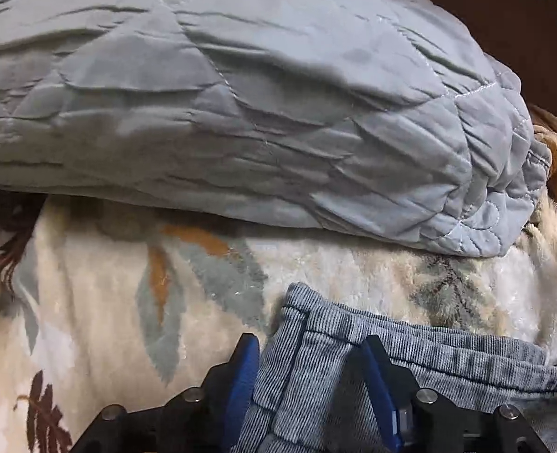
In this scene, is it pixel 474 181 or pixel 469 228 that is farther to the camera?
pixel 469 228

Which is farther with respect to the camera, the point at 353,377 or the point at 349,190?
the point at 349,190

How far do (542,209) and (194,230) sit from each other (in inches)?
10.73

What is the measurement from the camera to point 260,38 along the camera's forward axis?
94 mm

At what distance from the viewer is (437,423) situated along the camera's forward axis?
0.054 meters

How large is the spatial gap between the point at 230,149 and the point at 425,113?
9.0 centimetres

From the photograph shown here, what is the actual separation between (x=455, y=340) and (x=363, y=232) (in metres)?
0.078

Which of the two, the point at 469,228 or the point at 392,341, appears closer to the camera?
the point at 392,341

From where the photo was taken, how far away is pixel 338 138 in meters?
0.121

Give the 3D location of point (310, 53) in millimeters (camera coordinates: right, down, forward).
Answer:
(11, -69, 97)

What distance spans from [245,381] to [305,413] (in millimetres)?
36

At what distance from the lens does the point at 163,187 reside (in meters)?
0.141

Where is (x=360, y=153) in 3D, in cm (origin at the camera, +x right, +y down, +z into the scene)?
(3.7, -3.4, 12.5)

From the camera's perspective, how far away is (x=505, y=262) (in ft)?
0.507

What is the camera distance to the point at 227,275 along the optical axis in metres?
0.158

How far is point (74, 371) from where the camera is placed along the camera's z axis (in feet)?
0.386

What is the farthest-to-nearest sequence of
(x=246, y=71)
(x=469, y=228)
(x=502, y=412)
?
1. (x=469, y=228)
2. (x=246, y=71)
3. (x=502, y=412)

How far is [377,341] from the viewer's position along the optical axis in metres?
0.106

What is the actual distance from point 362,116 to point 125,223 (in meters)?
0.158

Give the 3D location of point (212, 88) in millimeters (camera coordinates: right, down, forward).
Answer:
(-27, -55, 102)

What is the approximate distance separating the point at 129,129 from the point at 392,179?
124 millimetres

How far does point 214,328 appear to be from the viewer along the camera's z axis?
0.145m

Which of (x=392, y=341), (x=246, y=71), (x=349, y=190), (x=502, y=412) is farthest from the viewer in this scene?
(x=349, y=190)
